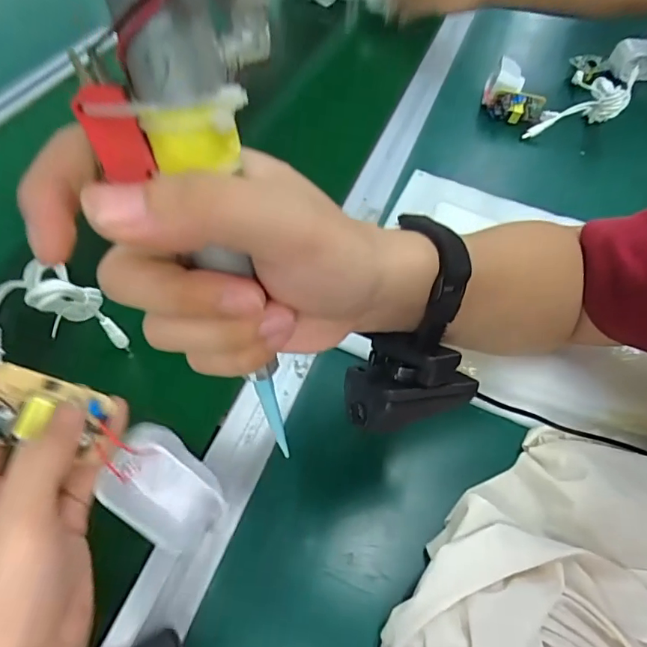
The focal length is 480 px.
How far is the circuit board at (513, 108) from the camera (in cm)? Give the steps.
Endpoints: (481, 104), (543, 109)
True size ≈ 7.7 cm
Size in the image = sqrt((543 - 481)^2 + (109 - 104)^2) = 62 px
Distance = focal length * true size / size in the image = 480 * 7.7 / 62 = 59.6 cm
